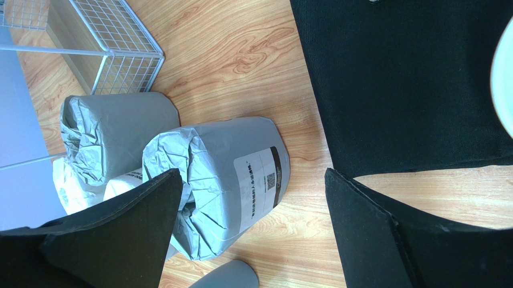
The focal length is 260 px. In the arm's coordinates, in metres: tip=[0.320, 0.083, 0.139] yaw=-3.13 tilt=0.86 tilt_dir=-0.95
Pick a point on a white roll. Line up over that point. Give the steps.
White roll: pixel (123, 183)
Where the gripper would land: (324, 137)
Offset right in the picture ≈ -0.174 m
Offset up in the picture ≈ -0.047 m
Picture right, in the arm's axes = (cos(yaw), sin(yaw)) = (cos(-3.13), sin(-3.13)) = (-1.000, -0.012)
Picture up, in the arm's axes = (-sin(yaw), cos(yaw)) = (0.012, -1.000)
Move = offset right · picture right + offset up · picture up = -0.174 · (-1.000, -0.012) + (-0.047) · (0.012, -1.000) = (0.173, 0.049) m
Target = tip + move = (0.320, 0.083) + (0.173, 0.049) = (0.493, 0.132) m
Distance to move = √(0.173² + 0.049²) = 0.180 m
Lined up before the move (within 0.02 m)? 0.180 ≥ 0.02, so no
